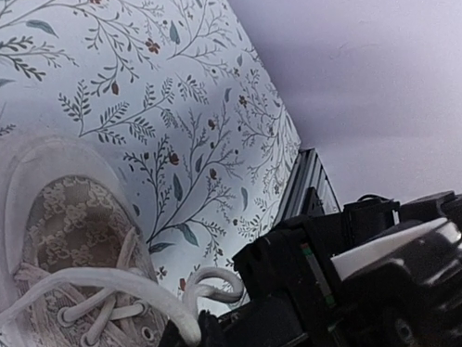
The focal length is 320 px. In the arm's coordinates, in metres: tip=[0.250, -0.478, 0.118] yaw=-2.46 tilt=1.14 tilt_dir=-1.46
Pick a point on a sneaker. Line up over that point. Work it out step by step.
Sneaker: pixel (70, 289)
Spot straight below the gripper: (193, 327)
Offset right in the image: about -0.014 m
Offset up in the image: about 0.011 m
Image right, in the arm's axes = (cos(yaw), sin(yaw)) = (cos(-2.46), sin(-2.46)) = (-0.777, -0.630)
Image up, in the arm's axes = (-sin(yaw), cos(yaw)) = (0.630, -0.777)
Move = offset right * image right + offset up * image up = -0.014 * (-0.777, -0.630) + 0.011 * (0.630, -0.777) = (0.018, 0.000) m
Target = tip + move = (0.250, -0.478) + (0.018, 0.000) = (0.268, -0.478) m
Length of the move = sqrt(0.018^2 + 0.000^2) = 0.018 m
Lined up already (within 0.02 m)? 0.018 < 0.02, so yes
